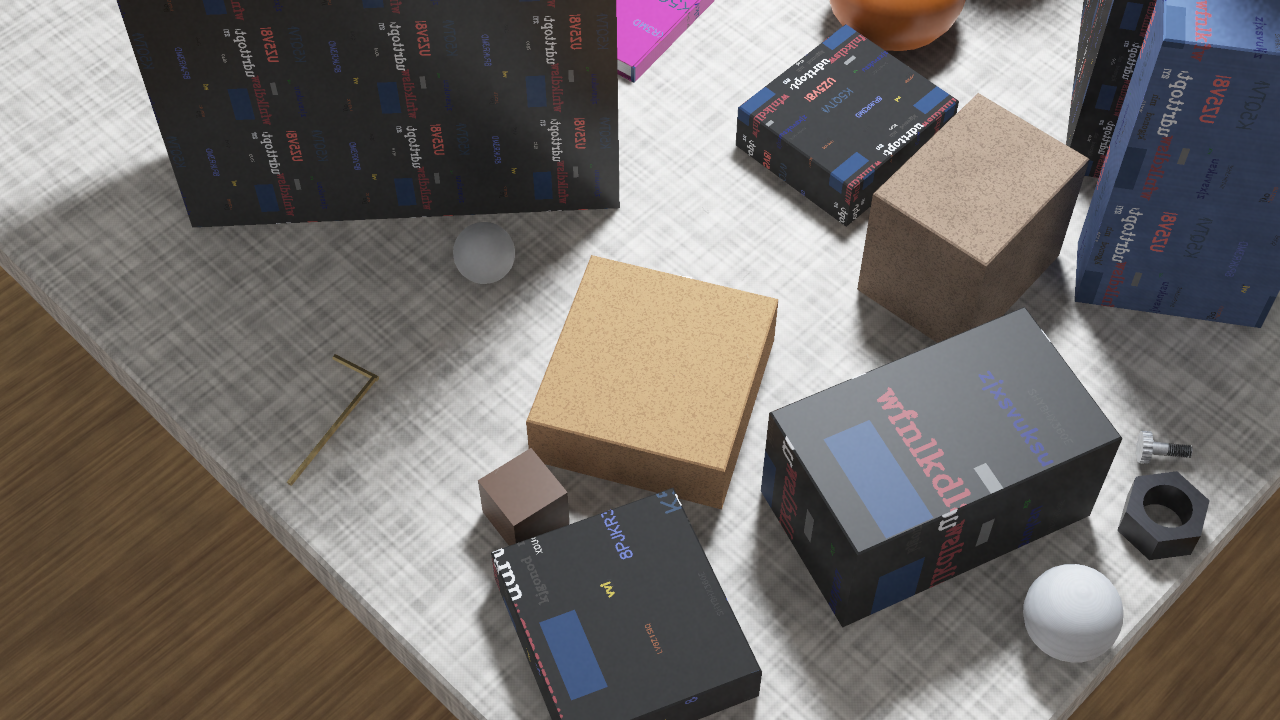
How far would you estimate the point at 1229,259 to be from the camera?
79.7cm

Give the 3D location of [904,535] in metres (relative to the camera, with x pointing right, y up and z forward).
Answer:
(0.104, -0.069, 0.700)

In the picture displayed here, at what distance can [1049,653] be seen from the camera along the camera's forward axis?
72.4 centimetres

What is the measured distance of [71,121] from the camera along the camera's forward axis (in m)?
0.91

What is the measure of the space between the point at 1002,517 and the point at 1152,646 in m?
0.80

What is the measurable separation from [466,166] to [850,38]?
20.8 cm

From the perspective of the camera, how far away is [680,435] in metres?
0.76

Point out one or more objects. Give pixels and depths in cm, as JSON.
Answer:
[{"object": "hex key", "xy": [340, 418], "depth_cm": 80.3}, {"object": "block", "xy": [523, 499], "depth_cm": 75.2}]

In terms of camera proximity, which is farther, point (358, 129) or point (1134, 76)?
point (358, 129)

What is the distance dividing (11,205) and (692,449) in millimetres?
369

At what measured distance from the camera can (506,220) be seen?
0.87 m

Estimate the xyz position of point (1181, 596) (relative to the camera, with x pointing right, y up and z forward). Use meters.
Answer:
(0.452, -0.197, 1.492)

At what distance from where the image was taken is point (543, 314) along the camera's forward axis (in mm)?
839

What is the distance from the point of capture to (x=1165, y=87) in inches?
28.29

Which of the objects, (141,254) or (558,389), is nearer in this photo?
(558,389)

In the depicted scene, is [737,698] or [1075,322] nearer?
[737,698]

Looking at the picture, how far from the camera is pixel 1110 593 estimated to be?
71.7 cm

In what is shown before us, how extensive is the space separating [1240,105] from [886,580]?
0.24 meters
